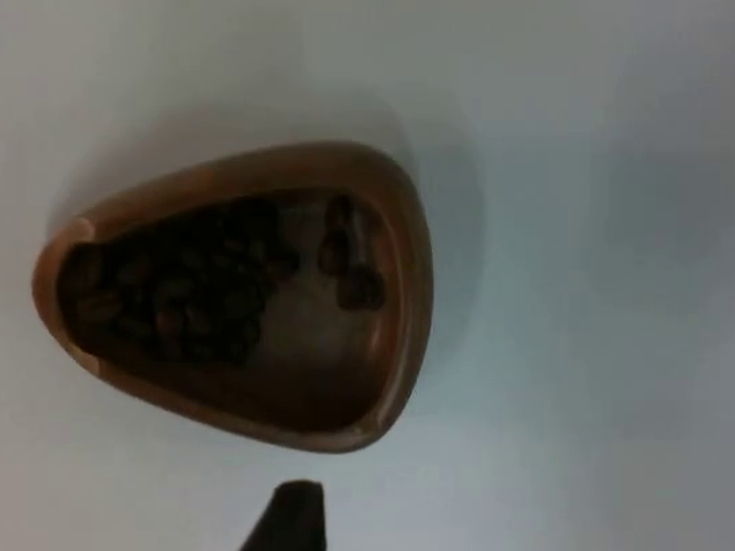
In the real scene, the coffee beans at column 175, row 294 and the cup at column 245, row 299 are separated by two centimetres, point to point.
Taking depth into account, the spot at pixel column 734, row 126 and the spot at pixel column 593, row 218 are four centimetres apart.
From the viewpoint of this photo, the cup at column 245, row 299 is twenty-one centimetres away.
